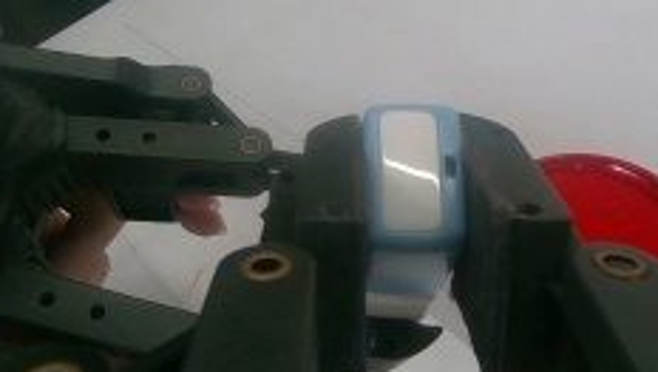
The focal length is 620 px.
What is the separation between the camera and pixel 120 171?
0.15 metres

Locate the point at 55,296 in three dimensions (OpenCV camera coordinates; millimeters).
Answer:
(-54, 21, 125)

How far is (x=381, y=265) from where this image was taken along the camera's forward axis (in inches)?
3.47

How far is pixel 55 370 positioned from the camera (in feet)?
0.20

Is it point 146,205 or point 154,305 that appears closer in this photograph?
point 154,305

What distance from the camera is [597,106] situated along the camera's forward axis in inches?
10.28

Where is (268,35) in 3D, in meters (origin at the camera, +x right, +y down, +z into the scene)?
(-0.037, -0.093, 0.374)

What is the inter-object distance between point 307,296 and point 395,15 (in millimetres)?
308

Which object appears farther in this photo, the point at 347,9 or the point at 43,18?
the point at 43,18

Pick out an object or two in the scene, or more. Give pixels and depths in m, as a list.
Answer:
- round red lidded dish [622, 205]: 0.211 m

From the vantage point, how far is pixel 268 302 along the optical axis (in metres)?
0.07

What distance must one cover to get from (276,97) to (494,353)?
0.883ft

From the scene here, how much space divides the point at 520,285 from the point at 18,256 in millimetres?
102

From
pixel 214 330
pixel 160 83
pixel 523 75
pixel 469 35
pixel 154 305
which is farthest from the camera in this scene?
pixel 469 35

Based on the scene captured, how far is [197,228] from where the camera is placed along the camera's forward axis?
177 mm

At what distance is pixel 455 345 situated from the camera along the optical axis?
212mm

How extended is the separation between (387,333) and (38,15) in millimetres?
1170

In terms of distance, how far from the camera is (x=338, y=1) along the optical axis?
0.38 metres
